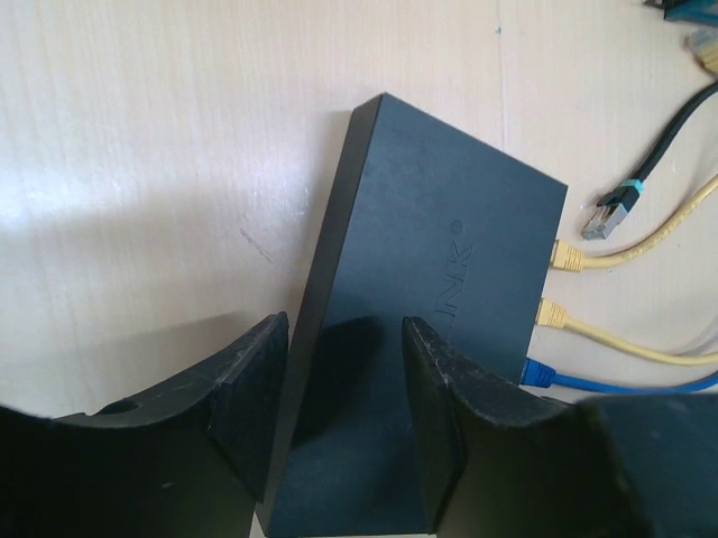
Give me the depth of the spot at x=597, y=110. Use inches. Tell me briefly. Around 9.2 inches.
Estimate how far from the lens the spot at x=442, y=300 is. Use inches. Tell me briefly. About 6.6 inches.
Let me know the depth of the spot at x=537, y=27. Use inches. Tell me briefly. Somewhere near 8.3 inches.
So how far away from us is the spot at x=229, y=286 in this picture (inches)? Answer in a sentence. It's about 6.2 inches away.
Checking: how far is the spot at x=266, y=127 from my camera right now (inches)? Answer in a sentence. It's roughly 6.3 inches from the lens.
Has the spot at x=215, y=272 got more than 3 inches of space between it and the camera? (yes/no) Yes.
What's the depth to the spot at x=256, y=304 (inches)? Answer in a sentence. The camera is 6.4 inches from the spot at x=256, y=304.
